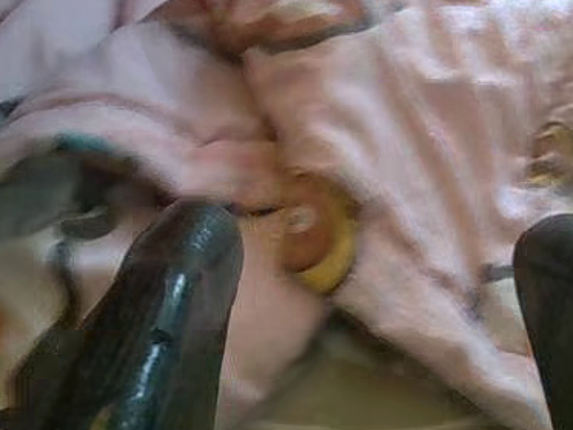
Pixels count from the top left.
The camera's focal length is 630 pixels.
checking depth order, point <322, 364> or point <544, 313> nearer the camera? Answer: point <544, 313>
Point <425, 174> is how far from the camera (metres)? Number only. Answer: 0.35
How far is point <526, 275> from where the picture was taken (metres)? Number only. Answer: 0.10
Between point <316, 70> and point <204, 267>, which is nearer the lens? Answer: point <204, 267>
